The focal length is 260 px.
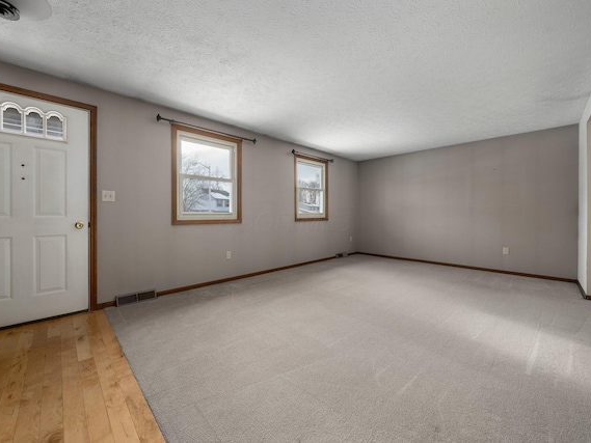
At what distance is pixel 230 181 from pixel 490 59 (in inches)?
132

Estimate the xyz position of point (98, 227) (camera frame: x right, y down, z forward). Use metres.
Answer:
(-2.19, 0.07, 2.77)

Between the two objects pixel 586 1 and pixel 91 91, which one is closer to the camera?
pixel 586 1

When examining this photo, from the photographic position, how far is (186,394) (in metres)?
1.48

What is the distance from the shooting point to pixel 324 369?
1.75 metres

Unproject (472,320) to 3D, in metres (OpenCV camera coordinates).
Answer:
(1.73, 0.97, 2.62)

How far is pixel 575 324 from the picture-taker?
2.57m

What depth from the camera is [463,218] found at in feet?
16.9

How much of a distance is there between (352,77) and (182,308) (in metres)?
3.06

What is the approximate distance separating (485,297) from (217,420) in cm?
348

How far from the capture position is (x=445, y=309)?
289 cm

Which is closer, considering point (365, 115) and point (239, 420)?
point (239, 420)

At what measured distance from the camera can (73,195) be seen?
2.61 meters

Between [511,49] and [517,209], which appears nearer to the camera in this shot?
[511,49]

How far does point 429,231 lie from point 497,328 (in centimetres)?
339

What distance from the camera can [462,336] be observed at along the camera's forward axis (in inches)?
89.2

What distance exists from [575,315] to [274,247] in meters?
3.85

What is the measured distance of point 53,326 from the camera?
2352 mm

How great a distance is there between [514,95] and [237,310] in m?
4.01

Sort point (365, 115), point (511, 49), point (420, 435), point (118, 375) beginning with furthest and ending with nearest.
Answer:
point (365, 115), point (511, 49), point (118, 375), point (420, 435)

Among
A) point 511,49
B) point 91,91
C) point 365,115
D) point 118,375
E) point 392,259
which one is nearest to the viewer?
point 118,375

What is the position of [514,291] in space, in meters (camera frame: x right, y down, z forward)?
(2.98, 0.95, 3.65)

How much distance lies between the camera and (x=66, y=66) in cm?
236
